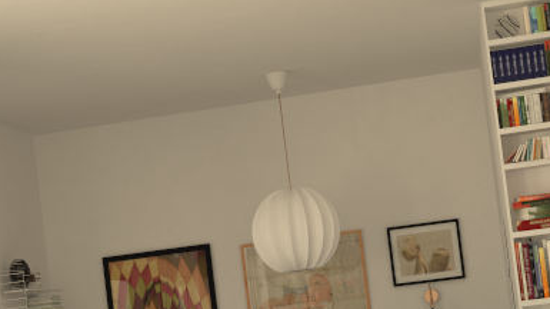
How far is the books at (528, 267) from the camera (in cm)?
664.4
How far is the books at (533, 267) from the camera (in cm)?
664.0
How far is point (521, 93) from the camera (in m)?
6.651
